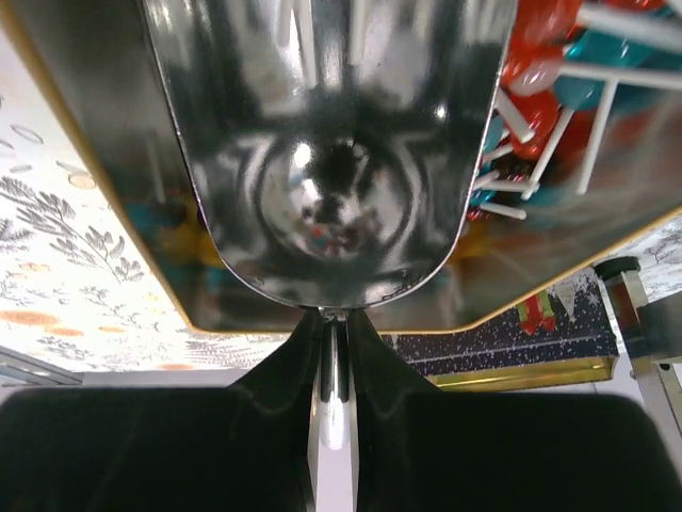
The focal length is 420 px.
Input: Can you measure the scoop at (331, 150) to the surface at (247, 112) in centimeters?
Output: 2.0 cm
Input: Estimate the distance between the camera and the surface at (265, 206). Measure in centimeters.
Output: 10.0 cm
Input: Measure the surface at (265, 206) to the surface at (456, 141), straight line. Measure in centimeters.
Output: 4.6 cm
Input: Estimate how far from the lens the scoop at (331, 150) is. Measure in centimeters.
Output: 9.4 cm
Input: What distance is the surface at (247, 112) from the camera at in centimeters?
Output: 8.4 cm
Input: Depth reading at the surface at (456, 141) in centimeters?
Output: 8.8 cm
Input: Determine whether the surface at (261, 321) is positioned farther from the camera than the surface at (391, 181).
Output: Yes
